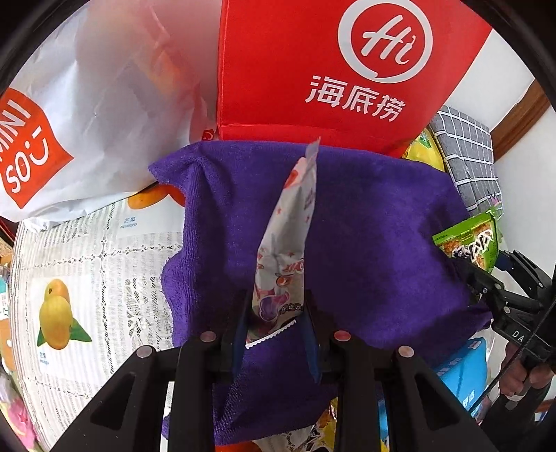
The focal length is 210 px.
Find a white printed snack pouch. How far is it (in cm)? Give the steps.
Location: (278, 275)
Edge pixels: (262, 238), (304, 243)
Size in pixels = √((304 − 262)² + (243 − 238)²) = 42 px
True size ≈ 1.7 cm
Distance = focal length × true size / size in pixels = 210 × 1.7 / 42 = 8.5 cm
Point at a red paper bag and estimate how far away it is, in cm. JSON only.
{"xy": [360, 74], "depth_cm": 11.4}
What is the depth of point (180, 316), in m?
0.108
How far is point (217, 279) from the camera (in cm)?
13.0
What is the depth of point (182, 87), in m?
0.124
